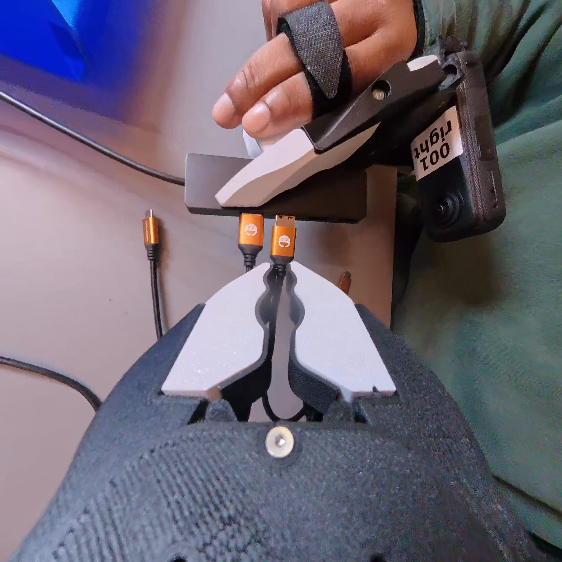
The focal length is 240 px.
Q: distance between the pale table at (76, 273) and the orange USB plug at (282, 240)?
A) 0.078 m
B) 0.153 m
B) 0.153 m

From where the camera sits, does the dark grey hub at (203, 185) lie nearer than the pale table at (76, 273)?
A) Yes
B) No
A) Yes

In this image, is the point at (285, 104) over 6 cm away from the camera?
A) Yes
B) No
A) Yes

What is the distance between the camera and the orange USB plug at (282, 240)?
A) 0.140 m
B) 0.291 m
A) 0.140 m

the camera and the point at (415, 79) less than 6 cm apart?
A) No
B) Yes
A) No

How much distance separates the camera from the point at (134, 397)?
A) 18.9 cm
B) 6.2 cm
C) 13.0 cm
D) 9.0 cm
B) 6.2 cm

